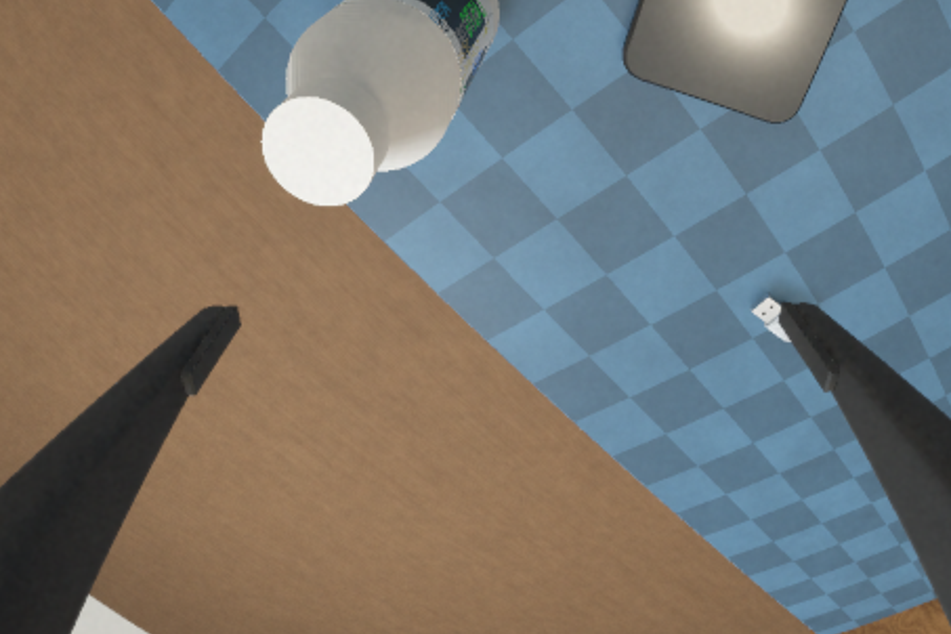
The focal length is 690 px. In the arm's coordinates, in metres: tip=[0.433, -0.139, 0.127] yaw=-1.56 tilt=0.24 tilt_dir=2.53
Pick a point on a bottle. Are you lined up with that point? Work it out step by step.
Bottle: at (381, 76)
Where the gripper would land: (569, 35)
Error right in the picture ≈ -0.042 m
Error up in the picture ≈ 0.020 m, after correcting for the viewing angle (in raw pixels, the point is below the landing spot)
Picture right, in the arm's axes = (cos(yaw), sin(yaw)) = (cos(-1.56), sin(-1.56)) = (0.011, -1.000)
Picture up, in the arm's axes = (-sin(yaw), cos(yaw)) = (1.000, 0.011)
Move = error right * picture right + error up * picture up = -0.042 * (0.011, -1.000) + 0.020 * (1.000, 0.011) = (0.020, 0.042) m
New position = tip + move = (0.433, -0.139) + (0.020, 0.042) = (0.453, -0.097) m
Length of the move = sqrt(0.020^2 + 0.042^2) = 0.047 m
Lined up (within 0.02 m)? 0.047 >= 0.02, so no
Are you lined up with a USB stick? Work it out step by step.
USB stick: at (769, 313)
Where the gripper would land: (569, 35)
Error right in the picture ≈ 0.105 m
Error up in the picture ≈ -0.128 m
Picture right, in the arm's axes = (cos(yaw), sin(yaw)) = (cos(-1.56), sin(-1.56)) = (0.011, -1.000)
Picture up, in the arm's axes = (-sin(yaw), cos(yaw)) = (1.000, 0.011)
Move = error right * picture right + error up * picture up = 0.105 * (0.011, -1.000) + (-0.128) * (1.000, 0.011) = (-0.127, -0.106) m
New position = tip + move = (0.433, -0.139) + (-0.127, -0.106) = (0.306, -0.245) m
Length of the move = sqrt((-0.127)^2 + (-0.106)^2) = 0.165 m
Lined up (within 0.02 m)? 0.165 >= 0.02, so no
